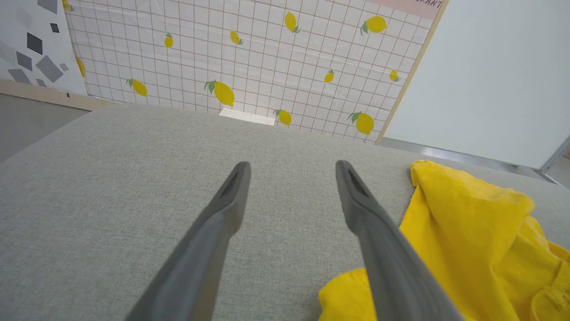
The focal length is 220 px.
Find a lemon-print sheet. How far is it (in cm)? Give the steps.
Location: (299, 61)
Opposite edges: (85, 71), (409, 71)
Size in the image = 409 - 85 = 324 px
True size ≈ 122.9 cm
Depth = focal length * true size / size in the image = 220 * 122.9 / 324 = 83.5 cm
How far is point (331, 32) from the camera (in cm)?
72.1
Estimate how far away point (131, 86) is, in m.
0.84
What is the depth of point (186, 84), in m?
0.83
